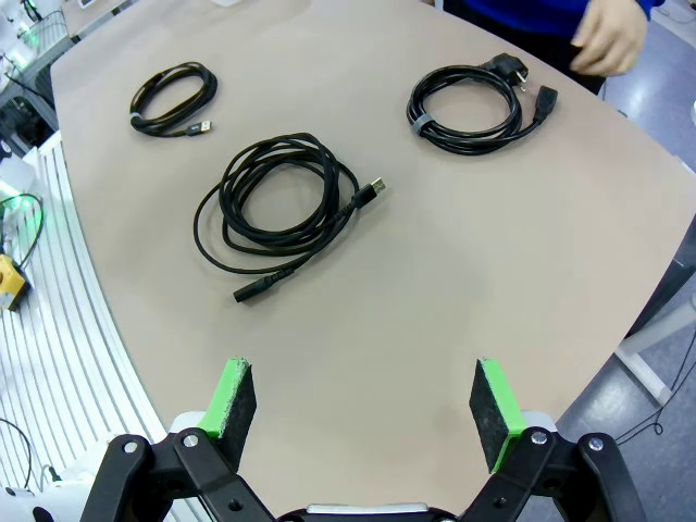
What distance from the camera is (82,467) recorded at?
1.386 feet

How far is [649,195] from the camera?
0.33 metres

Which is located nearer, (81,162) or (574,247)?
(574,247)

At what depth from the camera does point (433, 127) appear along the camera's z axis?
0.38 metres

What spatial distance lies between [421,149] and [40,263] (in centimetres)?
71.8

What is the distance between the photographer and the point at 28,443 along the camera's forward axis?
1.514 ft

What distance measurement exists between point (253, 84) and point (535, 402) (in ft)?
1.60

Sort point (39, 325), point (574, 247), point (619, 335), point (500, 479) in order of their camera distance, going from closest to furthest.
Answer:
point (500, 479)
point (619, 335)
point (574, 247)
point (39, 325)

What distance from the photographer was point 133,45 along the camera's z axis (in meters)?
0.63

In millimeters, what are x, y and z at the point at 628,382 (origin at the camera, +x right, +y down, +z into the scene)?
(897, 361, 1020)

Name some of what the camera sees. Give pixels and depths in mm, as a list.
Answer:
- counter (456, 272): 329 mm

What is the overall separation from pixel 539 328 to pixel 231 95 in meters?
0.46

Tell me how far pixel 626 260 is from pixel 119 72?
818 millimetres

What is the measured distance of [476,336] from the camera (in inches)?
11.96

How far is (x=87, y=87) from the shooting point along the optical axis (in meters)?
0.59

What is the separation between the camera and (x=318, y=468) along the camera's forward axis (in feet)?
0.91

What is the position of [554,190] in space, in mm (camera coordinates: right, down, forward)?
(201, -77, 350)

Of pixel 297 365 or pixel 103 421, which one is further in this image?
pixel 103 421
